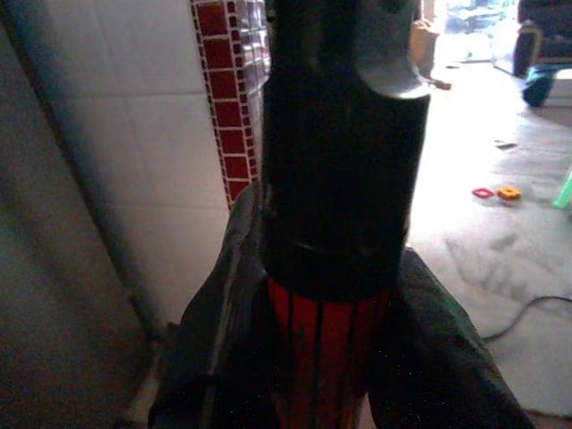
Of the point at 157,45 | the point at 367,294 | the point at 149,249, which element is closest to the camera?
the point at 367,294

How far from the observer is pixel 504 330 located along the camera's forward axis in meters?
1.006

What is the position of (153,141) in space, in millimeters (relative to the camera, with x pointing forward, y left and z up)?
(732, 271, 140)

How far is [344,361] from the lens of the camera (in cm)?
6.3

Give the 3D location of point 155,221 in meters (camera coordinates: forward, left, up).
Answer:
(0.836, 0.303, -0.022)

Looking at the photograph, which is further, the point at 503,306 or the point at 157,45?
the point at 503,306

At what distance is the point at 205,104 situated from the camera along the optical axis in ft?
2.158

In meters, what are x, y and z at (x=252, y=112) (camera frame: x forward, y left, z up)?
(0.672, 0.067, 0.182)

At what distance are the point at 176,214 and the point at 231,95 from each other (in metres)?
0.307

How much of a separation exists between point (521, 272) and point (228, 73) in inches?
44.15

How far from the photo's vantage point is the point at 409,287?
0.215ft

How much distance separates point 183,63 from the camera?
63.3 centimetres

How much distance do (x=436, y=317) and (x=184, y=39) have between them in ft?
2.168

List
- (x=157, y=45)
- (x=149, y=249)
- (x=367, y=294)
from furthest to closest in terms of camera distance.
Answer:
(x=149, y=249)
(x=157, y=45)
(x=367, y=294)

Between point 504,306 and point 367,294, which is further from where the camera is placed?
point 504,306

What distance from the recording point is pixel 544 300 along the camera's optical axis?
3.546 ft

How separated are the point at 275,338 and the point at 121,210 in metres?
0.876

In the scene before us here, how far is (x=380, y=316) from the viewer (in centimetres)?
6.2

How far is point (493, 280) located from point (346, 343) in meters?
1.310

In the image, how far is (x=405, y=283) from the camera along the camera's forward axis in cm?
6.6

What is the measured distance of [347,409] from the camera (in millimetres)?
72

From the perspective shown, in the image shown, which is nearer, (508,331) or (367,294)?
(367,294)

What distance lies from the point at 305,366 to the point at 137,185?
0.814m
